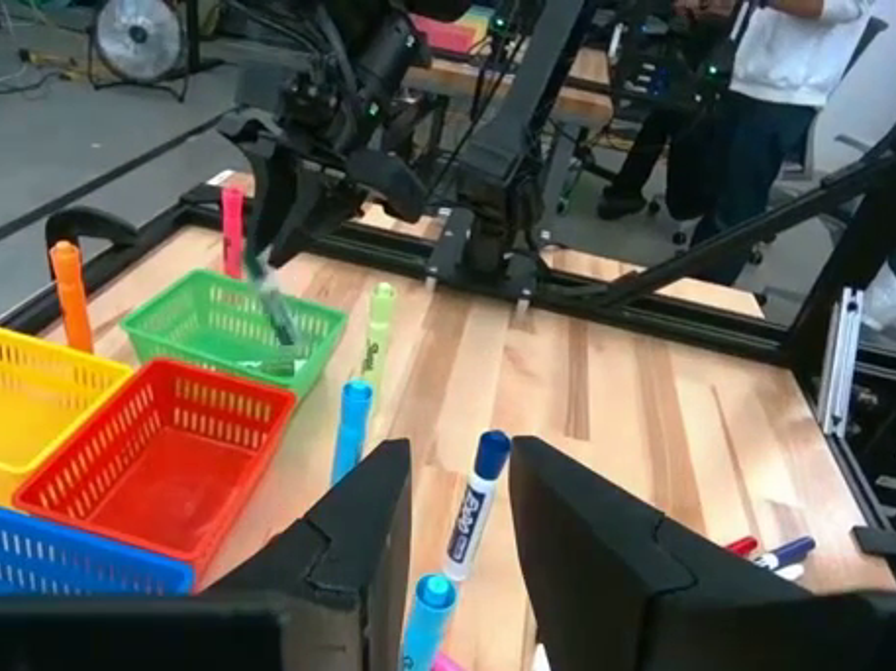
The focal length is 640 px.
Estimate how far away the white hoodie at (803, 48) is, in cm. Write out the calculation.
True size ≈ 31.4 cm
Opposite edges: (743, 38), (851, 56)
Size in the image = √((851 - 743)² + (56 - 38)²) = 109 px
Depth = focal length · true size / size in the image = 640 · 31.4 / 109 = 184.4 cm
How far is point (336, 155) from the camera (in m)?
0.432
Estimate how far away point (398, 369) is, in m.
0.595
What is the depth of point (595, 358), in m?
0.663
